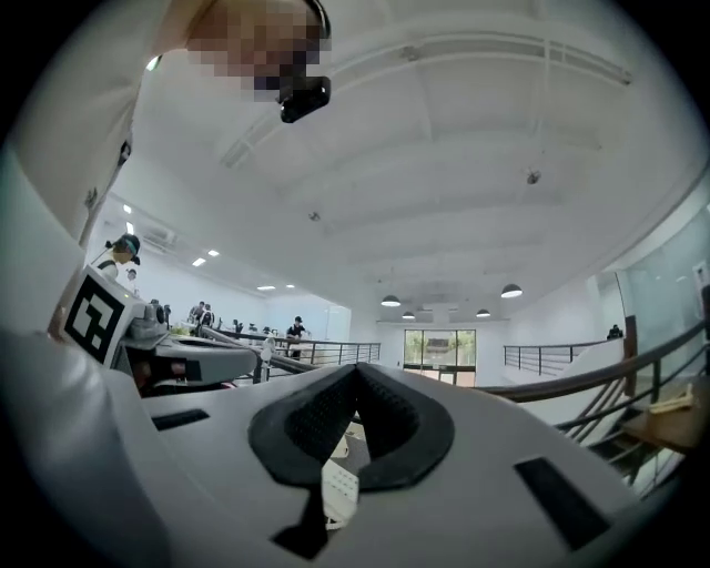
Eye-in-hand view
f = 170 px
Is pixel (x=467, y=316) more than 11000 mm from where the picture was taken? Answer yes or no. No
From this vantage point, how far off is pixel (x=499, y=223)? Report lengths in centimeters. Its depth is about 288.6 cm.
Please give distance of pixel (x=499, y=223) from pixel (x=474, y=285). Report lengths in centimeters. Estimated: 284.3 cm.
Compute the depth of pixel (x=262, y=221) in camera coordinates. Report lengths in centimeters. That's 291.3 cm.
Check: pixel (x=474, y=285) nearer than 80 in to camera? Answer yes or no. No
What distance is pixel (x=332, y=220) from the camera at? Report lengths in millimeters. About 3662 mm.
